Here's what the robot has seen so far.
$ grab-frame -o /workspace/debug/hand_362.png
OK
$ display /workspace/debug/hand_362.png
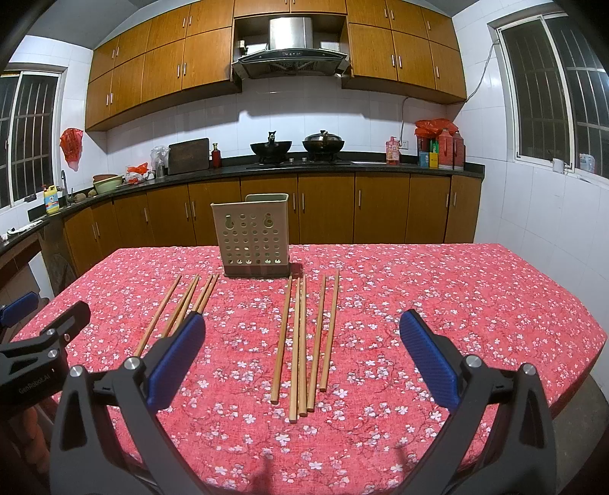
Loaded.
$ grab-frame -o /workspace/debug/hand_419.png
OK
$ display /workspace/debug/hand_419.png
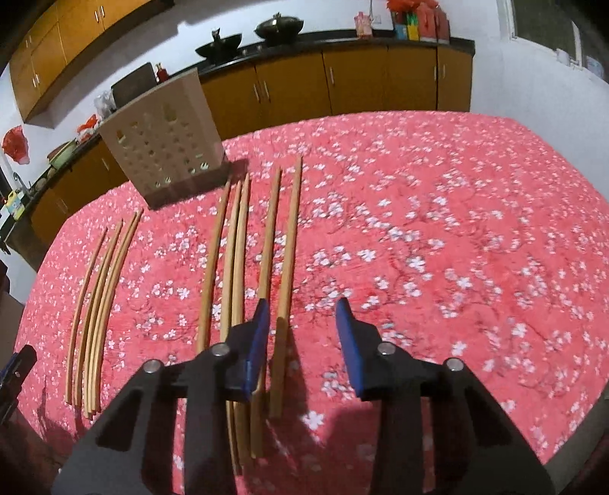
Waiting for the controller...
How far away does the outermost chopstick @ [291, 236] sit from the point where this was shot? roughly 0.187 meters
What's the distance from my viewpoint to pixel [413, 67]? roughly 1.043 meters
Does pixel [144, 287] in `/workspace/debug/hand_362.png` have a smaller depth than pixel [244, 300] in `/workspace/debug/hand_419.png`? no
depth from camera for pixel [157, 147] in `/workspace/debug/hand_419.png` roughly 0.212 meters
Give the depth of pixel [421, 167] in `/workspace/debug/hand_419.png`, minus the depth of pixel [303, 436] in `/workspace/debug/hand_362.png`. 0.067 meters
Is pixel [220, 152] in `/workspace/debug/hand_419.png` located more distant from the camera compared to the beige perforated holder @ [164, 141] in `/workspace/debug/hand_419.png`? yes
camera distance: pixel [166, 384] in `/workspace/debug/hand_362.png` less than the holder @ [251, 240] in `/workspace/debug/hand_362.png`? yes
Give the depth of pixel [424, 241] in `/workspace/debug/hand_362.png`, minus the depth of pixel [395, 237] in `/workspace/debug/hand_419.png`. 1.529 meters
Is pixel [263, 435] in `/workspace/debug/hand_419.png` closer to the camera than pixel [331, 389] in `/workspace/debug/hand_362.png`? yes
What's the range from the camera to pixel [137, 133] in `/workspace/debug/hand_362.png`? roughly 1.739 meters
